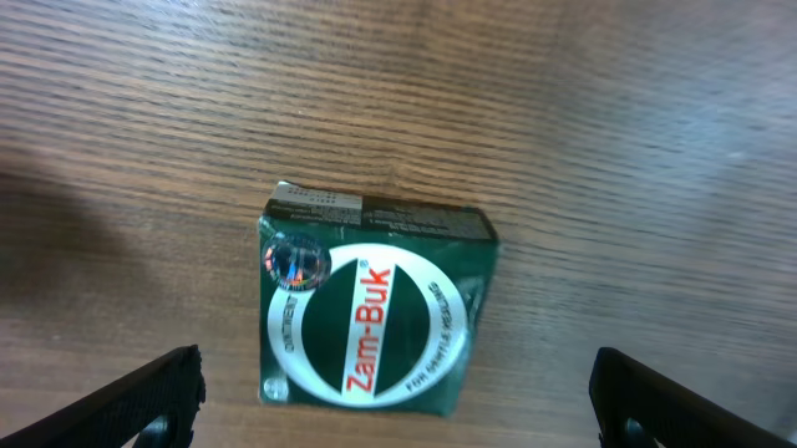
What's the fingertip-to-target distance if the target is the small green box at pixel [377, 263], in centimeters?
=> ~3 centimeters
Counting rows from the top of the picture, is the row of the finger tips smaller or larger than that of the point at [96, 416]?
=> smaller
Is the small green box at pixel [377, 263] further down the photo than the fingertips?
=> no
